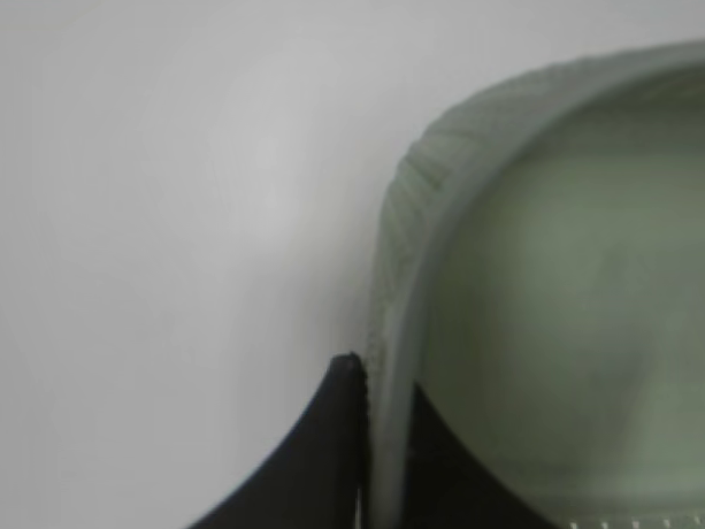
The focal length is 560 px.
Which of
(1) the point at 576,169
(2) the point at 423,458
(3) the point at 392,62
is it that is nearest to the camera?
(2) the point at 423,458

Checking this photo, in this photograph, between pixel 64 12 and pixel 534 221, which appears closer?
pixel 534 221

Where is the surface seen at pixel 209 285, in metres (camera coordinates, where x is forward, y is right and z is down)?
(0.277, -0.070, 0.010)

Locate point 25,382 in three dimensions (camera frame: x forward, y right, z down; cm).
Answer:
(28.5, -16.2, 5.8)

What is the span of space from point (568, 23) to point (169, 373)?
0.252m

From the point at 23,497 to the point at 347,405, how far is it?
10.76 inches

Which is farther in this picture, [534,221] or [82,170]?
[82,170]

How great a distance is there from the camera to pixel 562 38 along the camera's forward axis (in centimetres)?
25.8

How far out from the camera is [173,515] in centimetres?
29.0

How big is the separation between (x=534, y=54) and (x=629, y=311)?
0.134 metres

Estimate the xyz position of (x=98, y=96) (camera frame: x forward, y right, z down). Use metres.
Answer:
(0.270, -0.120, -0.080)

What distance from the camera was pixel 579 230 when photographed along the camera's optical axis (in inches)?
7.18

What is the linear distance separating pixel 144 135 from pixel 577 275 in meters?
0.204

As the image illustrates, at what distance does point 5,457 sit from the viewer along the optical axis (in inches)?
11.41

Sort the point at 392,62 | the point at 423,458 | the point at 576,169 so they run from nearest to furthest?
the point at 423,458
the point at 576,169
the point at 392,62

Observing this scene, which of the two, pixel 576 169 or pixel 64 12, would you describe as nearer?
pixel 576 169

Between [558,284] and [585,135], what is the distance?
4.9 centimetres

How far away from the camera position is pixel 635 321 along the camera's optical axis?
0.189 m

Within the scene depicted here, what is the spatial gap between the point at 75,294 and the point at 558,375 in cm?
22.5

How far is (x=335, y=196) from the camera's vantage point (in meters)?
0.270

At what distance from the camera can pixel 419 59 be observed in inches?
10.33

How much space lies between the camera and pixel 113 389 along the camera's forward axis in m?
0.284

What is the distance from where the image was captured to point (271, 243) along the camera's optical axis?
10.78 inches
